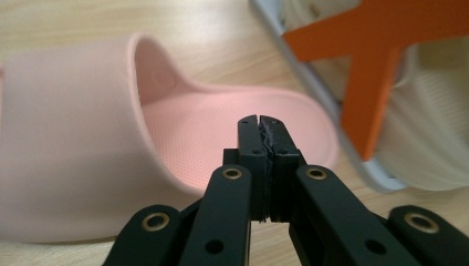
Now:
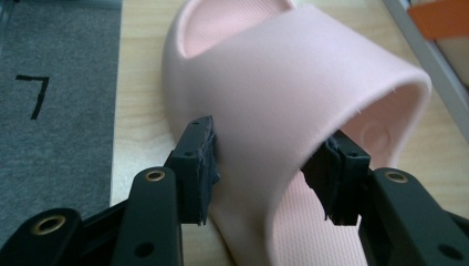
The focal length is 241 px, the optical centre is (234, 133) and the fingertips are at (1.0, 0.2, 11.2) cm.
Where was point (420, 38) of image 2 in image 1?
[295, 60]
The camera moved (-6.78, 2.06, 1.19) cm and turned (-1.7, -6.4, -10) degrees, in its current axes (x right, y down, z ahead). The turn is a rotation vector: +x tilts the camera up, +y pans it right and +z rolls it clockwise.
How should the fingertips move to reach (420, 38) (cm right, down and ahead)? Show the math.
In image 1: (295, 60)
Lens distortion: small
Corrected for the turn = (295, 60) rotated by (1.7, 6.4, 10) degrees = (338, 64)
Parallax in x = 338 - 420 = -82 px
Pixels from centre = 338 - 234 = 104 px
Depth = (focal length * move right - pixels from centre * move ahead) / parallax = (241 * (-6.78) - 104 * 1.19) / (-82) = (-1633.98 - 123.76) / (-82) = -1757.74 / (-82) = 21.4 cm
Right of the camera ~ 16.8 cm
Down from the camera ~ -8.5 cm
Offset = (right, down, depth) - fingertips = (16.8, -8.5, 21.4) - (1.0, 0.2, 11.2) = (15.8, -8.7, 10.2) cm
Would the fingertips close on that exact spot? no
